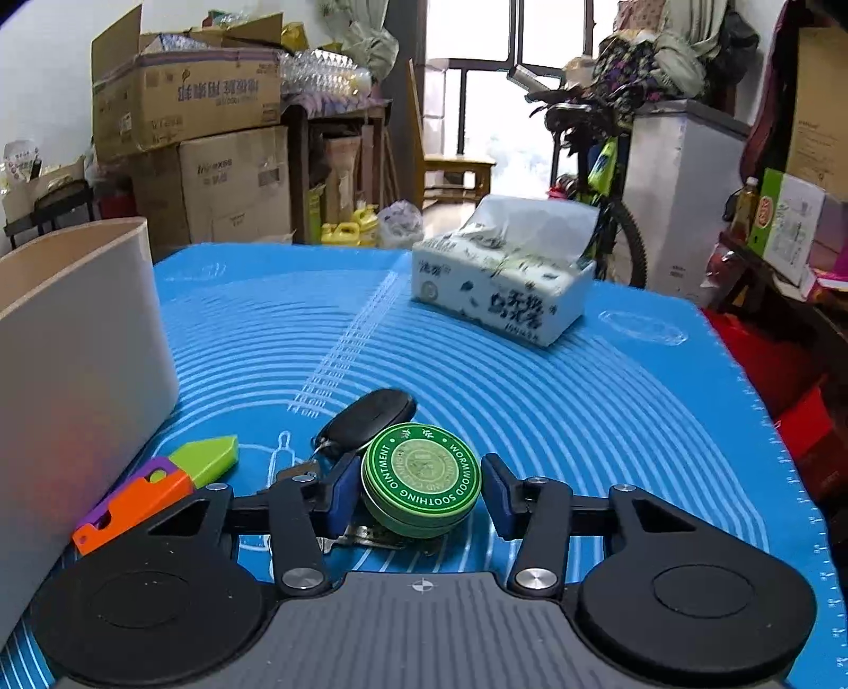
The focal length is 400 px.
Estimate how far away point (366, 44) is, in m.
1.21
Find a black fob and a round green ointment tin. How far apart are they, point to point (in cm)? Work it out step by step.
Black fob: at (371, 419), depth ≈ 19.2 cm
Round green ointment tin: at (422, 480), depth ≈ 12.8 cm
Difference across the image ≈ 2.8 cm
Depth difference = 19.2 - 12.8 = 6.4 cm
Total distance = sqrt(difference across the image^2 + depth difference^2) = sqrt(2.8^2 + 6.4^2) = 7.0 cm
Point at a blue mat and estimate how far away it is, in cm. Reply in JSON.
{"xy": [583, 403], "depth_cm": 23.5}
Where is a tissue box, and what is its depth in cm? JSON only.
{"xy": [504, 286], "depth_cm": 27.8}
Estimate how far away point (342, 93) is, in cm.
109.0
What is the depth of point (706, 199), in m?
0.88
